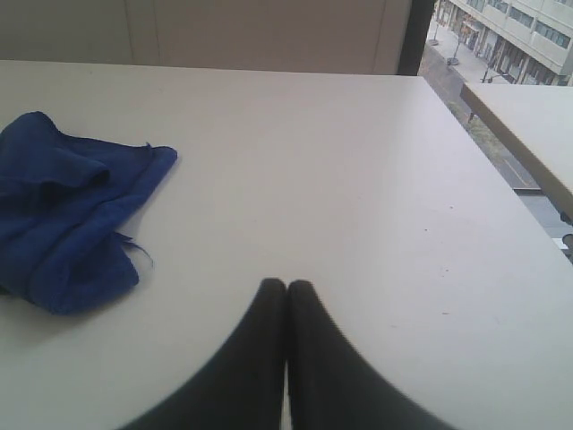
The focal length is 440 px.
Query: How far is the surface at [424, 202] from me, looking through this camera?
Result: Roughly 44.0 centimeters from the viewpoint.
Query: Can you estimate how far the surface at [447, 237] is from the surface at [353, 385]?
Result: Looks like 35.3 centimeters.
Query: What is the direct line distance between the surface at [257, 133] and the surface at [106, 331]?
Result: My estimate is 30.5 centimeters.
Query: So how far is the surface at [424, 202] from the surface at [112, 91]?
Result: 44.8 centimeters or so.
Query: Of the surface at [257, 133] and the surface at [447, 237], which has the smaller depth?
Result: Should be the surface at [447, 237].
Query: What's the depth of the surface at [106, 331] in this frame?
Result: The surface at [106, 331] sits about 30.1 centimeters away.
